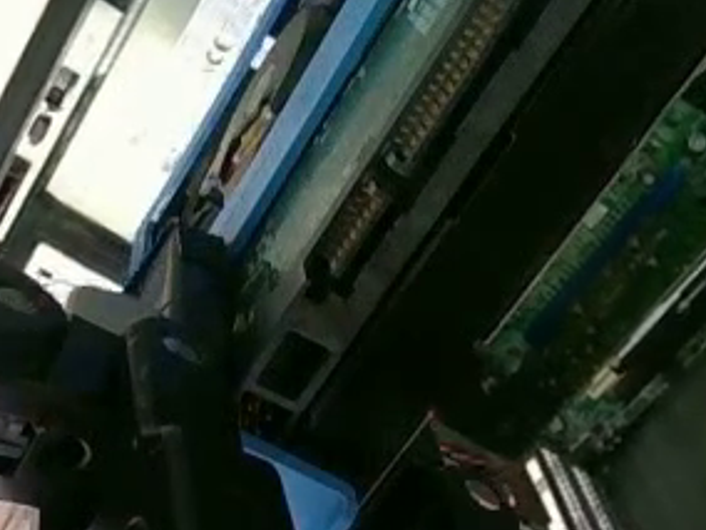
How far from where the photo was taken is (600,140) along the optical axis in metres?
0.12

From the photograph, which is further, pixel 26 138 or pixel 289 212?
pixel 26 138

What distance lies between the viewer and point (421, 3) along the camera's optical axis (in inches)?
5.34

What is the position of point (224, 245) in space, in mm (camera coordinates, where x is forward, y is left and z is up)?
(158, 21, 3)

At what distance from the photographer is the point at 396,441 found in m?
0.13

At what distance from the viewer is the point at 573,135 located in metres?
0.12

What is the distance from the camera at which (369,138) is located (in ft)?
0.42

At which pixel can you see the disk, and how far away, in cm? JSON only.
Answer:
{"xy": [408, 93], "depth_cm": 12.2}

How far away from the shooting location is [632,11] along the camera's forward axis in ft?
0.38

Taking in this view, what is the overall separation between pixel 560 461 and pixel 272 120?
409 millimetres

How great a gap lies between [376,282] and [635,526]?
418 millimetres

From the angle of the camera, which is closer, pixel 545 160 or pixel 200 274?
pixel 545 160

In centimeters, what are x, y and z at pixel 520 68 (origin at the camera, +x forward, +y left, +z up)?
(11.9, -1.9, 2.2)

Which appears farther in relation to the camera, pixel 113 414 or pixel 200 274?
pixel 200 274

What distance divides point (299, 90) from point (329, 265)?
0.149 ft

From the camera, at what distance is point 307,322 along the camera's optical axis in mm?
127

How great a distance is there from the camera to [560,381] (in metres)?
0.48
